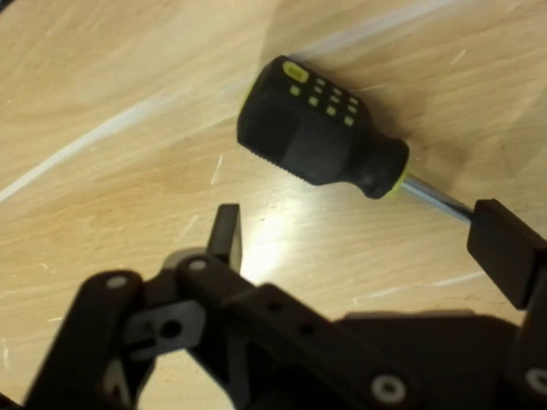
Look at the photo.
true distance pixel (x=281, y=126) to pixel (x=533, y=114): 9.1 cm.
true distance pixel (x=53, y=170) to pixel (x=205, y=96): 10.5 cm.
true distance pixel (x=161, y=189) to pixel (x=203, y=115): 5.3 cm.
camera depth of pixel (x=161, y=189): 21.3 cm.
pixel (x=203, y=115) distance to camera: 17.8 cm.
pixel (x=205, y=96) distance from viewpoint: 17.2 cm.
